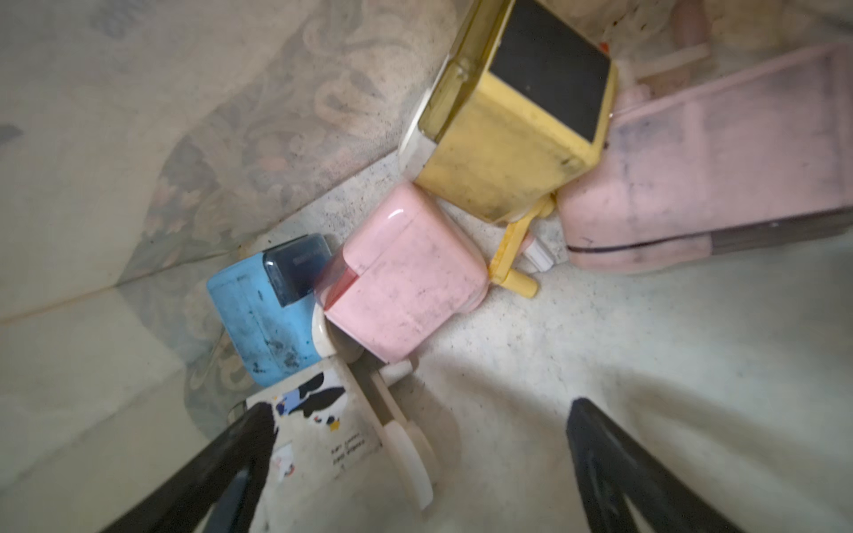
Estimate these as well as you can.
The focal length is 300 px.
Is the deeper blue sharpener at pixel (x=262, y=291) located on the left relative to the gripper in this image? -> yes
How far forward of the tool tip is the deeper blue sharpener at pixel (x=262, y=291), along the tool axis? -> 7.9cm.
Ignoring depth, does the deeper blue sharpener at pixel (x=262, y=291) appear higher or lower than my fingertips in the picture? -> Higher.
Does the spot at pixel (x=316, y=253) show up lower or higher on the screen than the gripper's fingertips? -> Higher.
